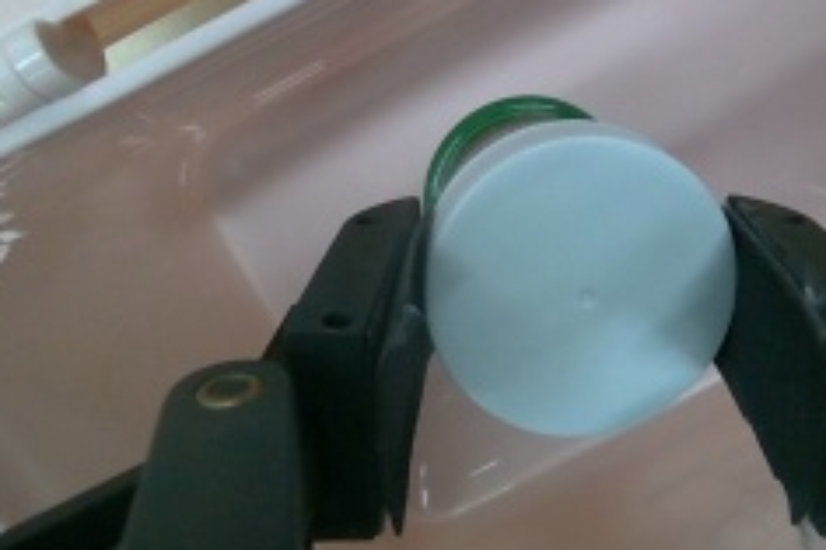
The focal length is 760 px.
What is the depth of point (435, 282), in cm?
9.3
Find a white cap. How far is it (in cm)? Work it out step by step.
Location: (582, 278)
Edges: (582, 120), (582, 436)
Apparent size = 436 - 120 = 316 px
True size: about 4.0 cm
Distance = focal length * true size / apparent size = 760 * 4.0 / 316 = 9.6 cm
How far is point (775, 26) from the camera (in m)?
0.227
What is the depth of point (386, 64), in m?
0.216
